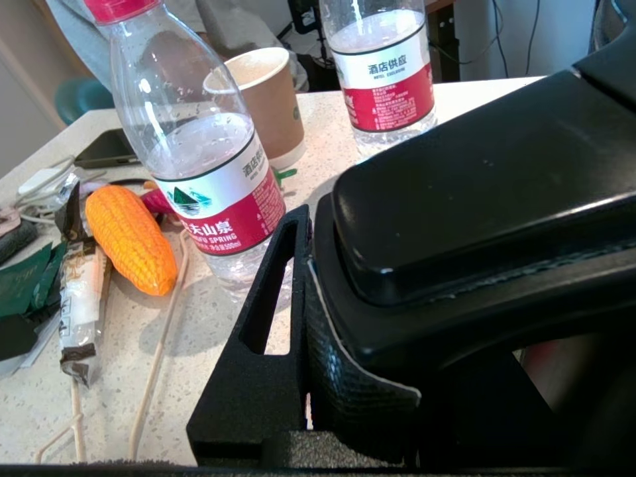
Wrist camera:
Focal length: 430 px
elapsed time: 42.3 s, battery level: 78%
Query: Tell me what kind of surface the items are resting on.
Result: A pale speckled tabletop
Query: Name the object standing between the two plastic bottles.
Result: A brown paper cup
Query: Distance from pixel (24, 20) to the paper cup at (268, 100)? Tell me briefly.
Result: Roughly 175.6 centimetres.
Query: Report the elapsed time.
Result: The elapsed time is 42.3 s.
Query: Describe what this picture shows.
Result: A black gripper is held over a cluttered speckled tabletop with two water bottles, a paper cup, an orange toy corn cob, a wrapper and cables.
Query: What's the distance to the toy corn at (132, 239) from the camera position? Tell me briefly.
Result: Somewhere near 33.3 centimetres.
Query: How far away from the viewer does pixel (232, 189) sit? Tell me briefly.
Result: 23.0 centimetres.
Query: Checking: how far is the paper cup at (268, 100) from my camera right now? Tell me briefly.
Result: I'd estimate 37.9 centimetres.
